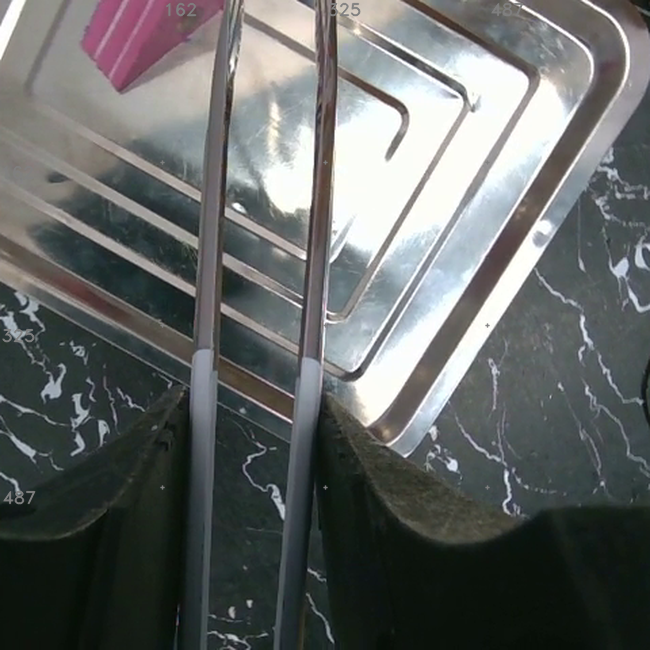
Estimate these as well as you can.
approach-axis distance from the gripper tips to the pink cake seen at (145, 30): 8 inches.
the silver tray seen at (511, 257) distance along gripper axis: 5 inches.
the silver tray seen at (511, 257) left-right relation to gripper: Right.
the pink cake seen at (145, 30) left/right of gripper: Left.
